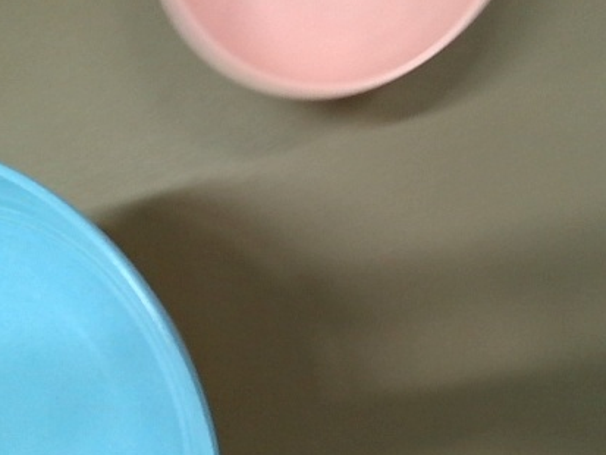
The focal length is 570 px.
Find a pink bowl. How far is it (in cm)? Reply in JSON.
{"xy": [292, 21], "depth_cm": 24.5}
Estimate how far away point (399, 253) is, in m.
0.268
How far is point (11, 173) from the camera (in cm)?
15.4
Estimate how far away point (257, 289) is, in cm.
28.5
